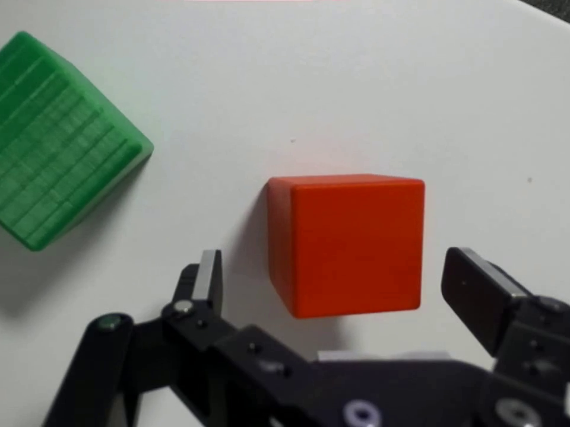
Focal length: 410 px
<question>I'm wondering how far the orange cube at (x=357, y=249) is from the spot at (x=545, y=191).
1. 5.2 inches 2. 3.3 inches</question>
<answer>1. 5.2 inches</answer>
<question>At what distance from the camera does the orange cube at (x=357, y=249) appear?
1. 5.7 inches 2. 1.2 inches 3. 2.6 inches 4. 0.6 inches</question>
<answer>1. 5.7 inches</answer>
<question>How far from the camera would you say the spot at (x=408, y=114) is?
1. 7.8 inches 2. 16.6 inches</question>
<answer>1. 7.8 inches</answer>
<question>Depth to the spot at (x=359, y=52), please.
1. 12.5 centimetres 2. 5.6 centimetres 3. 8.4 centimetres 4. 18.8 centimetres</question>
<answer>4. 18.8 centimetres</answer>
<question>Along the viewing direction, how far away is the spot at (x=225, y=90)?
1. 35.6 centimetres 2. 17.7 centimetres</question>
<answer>2. 17.7 centimetres</answer>
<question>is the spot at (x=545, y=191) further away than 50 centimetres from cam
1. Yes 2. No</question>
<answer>2. No</answer>
